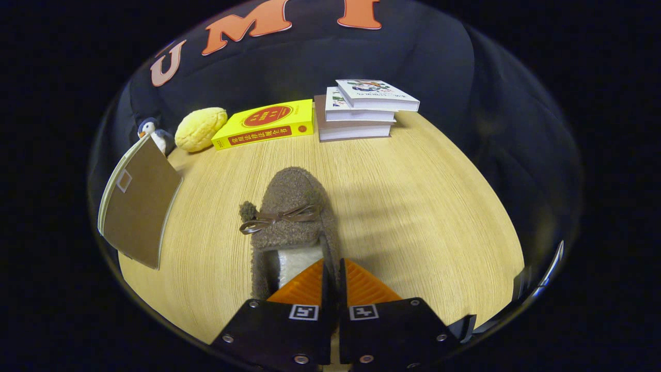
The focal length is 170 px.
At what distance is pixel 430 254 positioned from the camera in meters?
0.174

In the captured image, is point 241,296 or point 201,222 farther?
point 201,222

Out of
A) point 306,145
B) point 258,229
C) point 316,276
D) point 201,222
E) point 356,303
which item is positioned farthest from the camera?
point 306,145

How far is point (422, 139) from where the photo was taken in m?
0.343

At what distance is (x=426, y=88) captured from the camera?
49.1cm

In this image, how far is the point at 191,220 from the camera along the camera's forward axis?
0.219 m

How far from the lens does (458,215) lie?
0.680 feet

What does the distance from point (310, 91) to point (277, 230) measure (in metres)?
0.595

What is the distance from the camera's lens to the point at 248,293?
5.94 inches

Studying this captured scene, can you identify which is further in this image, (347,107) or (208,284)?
(347,107)

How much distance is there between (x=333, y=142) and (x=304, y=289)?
1.026ft

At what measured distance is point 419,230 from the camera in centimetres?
20.0

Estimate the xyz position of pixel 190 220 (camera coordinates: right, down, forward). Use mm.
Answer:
(-261, 57, 219)

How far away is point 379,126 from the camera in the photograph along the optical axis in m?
0.328

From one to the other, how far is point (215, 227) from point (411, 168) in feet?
1.149

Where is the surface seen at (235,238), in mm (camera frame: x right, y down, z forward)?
(-142, 74, 202)

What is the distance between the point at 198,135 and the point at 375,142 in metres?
0.433

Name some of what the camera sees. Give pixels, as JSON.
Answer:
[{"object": "fuzzy brown bow-topped slipper", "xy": [292, 217]}]
